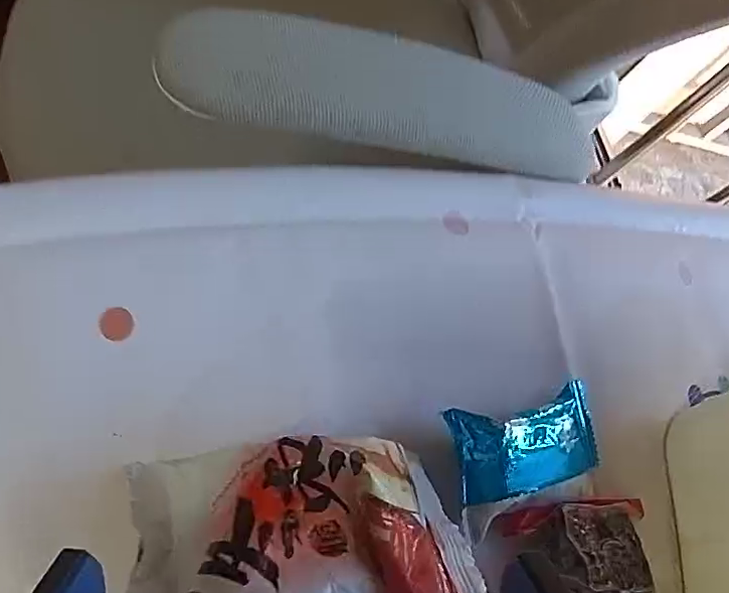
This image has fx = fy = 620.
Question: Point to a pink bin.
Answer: I'd need a view that shows the pink bin, and this one doesn't.

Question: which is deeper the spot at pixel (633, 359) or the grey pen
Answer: I can't tell, because I don't see any grey pen.

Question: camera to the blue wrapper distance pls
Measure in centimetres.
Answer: approximately 21.7 centimetres

